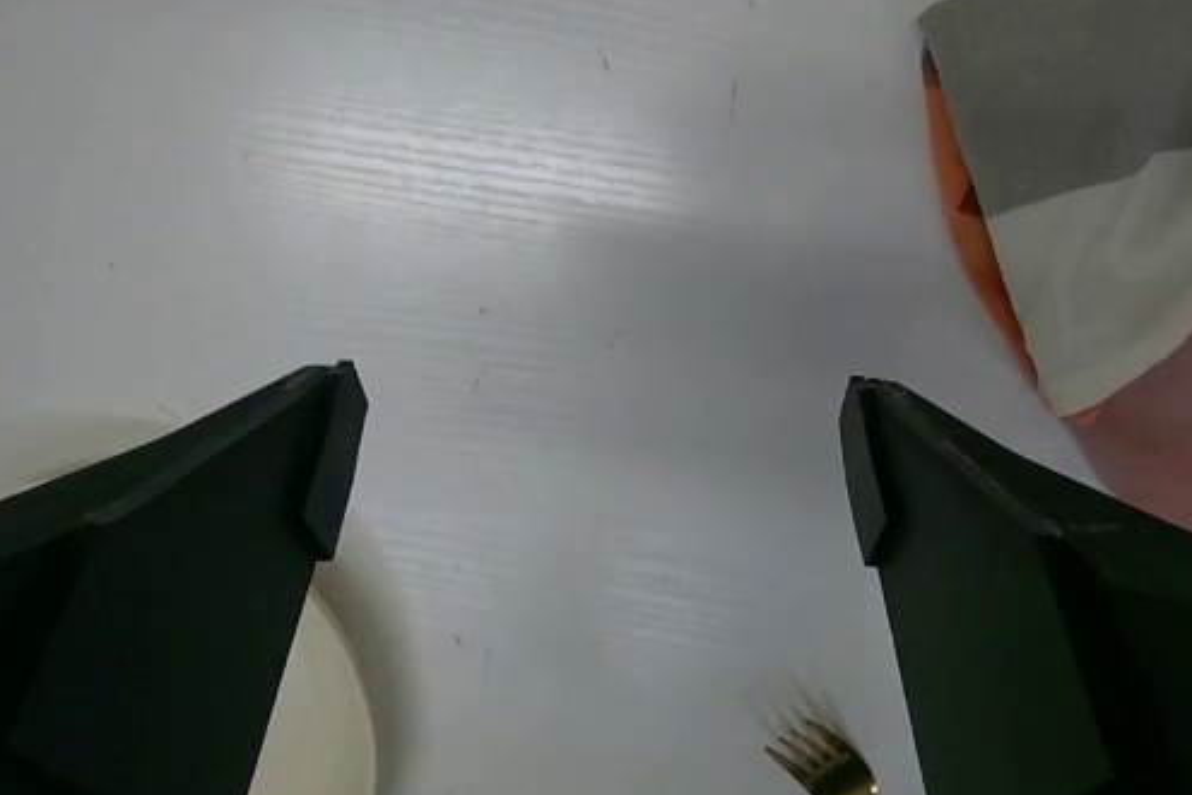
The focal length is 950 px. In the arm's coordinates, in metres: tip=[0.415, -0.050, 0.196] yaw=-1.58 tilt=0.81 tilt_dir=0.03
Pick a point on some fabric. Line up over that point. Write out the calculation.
Fabric: pixel (1166, 102)
Spot straight below the gripper: (640, 303)
Offset right in the image ≈ 0.169 m
Offset up in the image ≈ 0.069 m
Image right, in the arm's axes = (cos(yaw), sin(yaw)) = (cos(-1.58), sin(-1.58)) = (-0.009, -1.000)
Image up, in the arm's axes = (-sin(yaw), cos(yaw)) = (1.000, -0.009)
Move = offset right × image right + offset up × image up = 0.169 × (-0.009, -1.000) + 0.069 × (1.000, -0.009) = (0.067, -0.170) m
Target = tip + move = (0.415, -0.050) + (0.067, -0.170) = (0.482, -0.220) m
Distance to move = √(0.067² + (-0.170)²) = 0.183 m
Lined up before moving (within 0.02 m)? 0.183 ≥ 0.02, so no
